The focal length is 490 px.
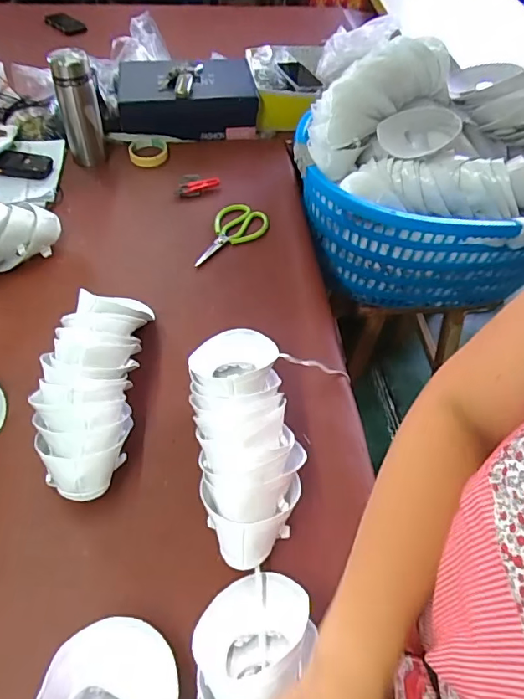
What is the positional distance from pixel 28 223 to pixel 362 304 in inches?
27.34

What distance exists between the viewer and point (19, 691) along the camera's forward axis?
517 mm

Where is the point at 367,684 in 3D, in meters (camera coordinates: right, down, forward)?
(0.075, 0.240, 0.372)

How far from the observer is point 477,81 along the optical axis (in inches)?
37.29

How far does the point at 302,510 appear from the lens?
63.1cm

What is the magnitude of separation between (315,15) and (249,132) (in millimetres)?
858

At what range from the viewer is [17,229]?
835 millimetres

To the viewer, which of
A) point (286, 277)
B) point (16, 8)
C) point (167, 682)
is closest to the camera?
point (167, 682)

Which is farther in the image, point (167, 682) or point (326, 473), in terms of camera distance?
point (326, 473)

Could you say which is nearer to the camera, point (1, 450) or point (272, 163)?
point (1, 450)

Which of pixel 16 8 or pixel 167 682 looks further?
pixel 16 8

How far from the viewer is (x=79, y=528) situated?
60.7cm

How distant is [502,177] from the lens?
867 millimetres

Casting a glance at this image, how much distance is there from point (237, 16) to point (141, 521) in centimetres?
161.6

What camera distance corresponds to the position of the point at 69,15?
5.202 feet

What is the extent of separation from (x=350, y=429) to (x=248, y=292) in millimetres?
301

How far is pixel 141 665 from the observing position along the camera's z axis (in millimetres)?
499

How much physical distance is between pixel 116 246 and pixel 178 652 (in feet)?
2.146

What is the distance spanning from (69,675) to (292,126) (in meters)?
1.122

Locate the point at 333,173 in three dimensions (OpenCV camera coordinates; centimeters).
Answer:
(13.2, -32.7, 90.8)

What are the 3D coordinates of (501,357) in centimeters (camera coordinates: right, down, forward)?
(16.5, 0.4, 34.9)

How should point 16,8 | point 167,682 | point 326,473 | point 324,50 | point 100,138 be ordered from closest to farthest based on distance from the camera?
point 167,682 → point 326,473 → point 100,138 → point 324,50 → point 16,8

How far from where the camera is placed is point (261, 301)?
870 mm
